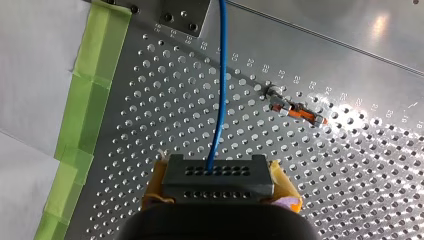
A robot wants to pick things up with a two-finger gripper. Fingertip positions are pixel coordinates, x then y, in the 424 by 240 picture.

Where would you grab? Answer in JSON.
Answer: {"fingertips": [[204, 95], [239, 94]]}

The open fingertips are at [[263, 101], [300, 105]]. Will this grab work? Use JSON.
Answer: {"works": false, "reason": "finger_hits_object"}

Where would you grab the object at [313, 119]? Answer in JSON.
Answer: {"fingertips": [[284, 124], [299, 89]]}

